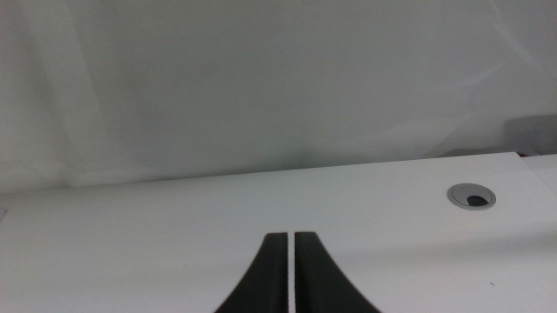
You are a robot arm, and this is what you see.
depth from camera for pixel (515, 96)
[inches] 23.8
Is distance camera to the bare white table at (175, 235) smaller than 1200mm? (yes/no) yes
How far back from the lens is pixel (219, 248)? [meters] 0.475
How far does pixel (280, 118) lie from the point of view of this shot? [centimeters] 59.3
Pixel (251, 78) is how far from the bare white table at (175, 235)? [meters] 0.239
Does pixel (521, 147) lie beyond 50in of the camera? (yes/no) no
